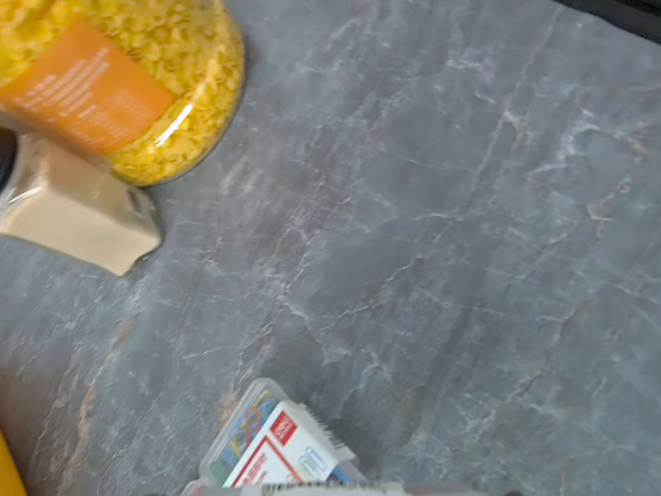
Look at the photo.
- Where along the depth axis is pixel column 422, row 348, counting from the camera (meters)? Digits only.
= 0.194
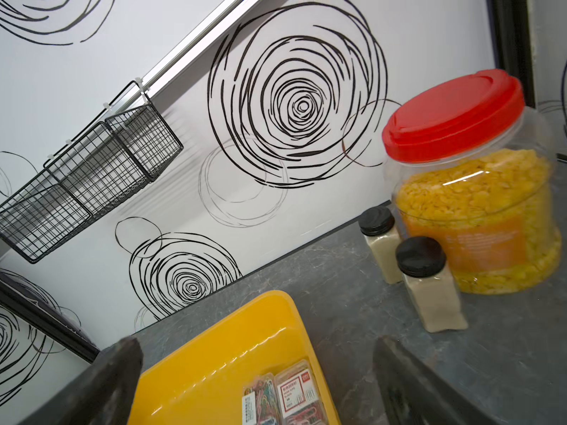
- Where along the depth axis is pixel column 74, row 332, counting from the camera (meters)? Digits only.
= 0.680
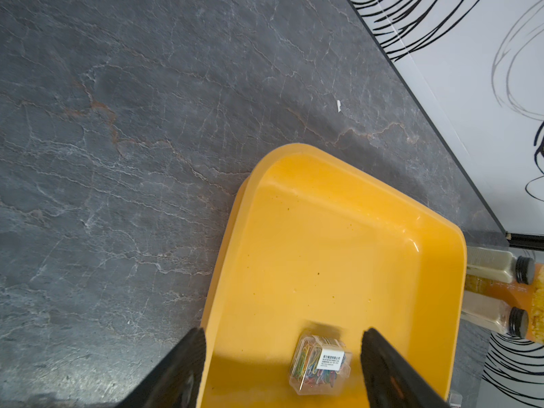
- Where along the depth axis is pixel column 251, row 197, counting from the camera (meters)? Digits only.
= 0.160
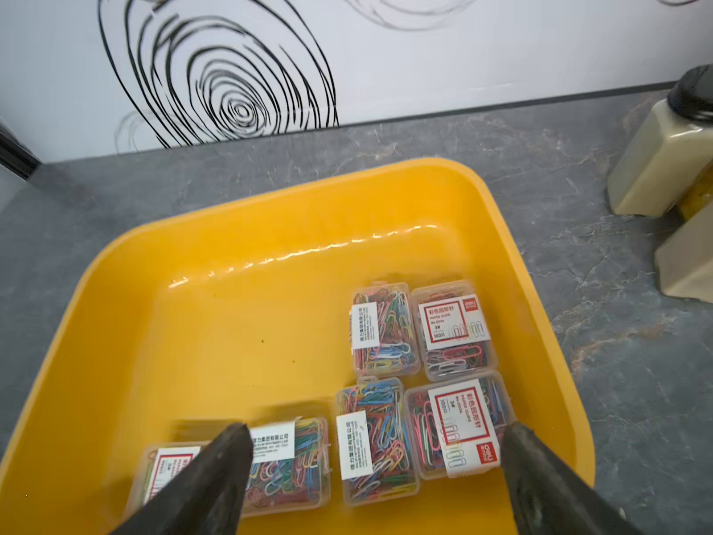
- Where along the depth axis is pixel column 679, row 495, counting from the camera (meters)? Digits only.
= 0.171
